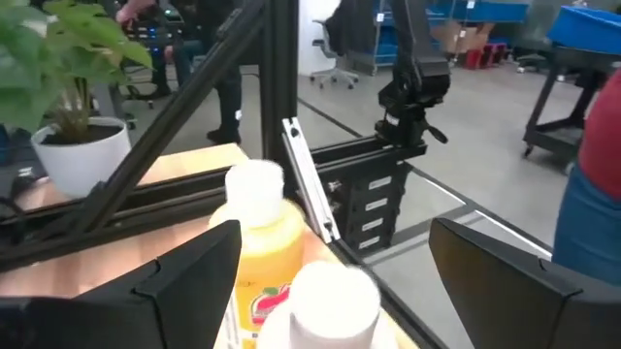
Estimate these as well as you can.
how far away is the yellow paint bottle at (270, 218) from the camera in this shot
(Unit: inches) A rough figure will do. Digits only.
6

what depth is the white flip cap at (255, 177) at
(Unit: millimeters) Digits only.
152

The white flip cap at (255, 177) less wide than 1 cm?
nope

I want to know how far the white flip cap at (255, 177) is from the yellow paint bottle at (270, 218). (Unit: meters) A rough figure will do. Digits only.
0.02

